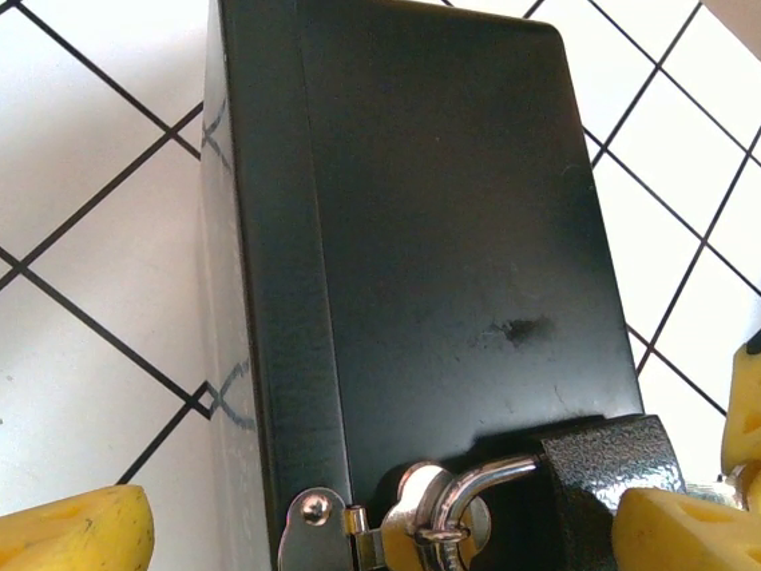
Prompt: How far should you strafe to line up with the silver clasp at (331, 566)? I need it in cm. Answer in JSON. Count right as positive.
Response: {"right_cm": -0.9}

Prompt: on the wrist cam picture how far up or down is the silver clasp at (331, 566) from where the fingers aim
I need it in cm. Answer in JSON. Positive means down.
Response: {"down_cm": 0.3}

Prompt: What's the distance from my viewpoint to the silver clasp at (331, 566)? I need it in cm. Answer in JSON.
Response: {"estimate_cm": 8.7}

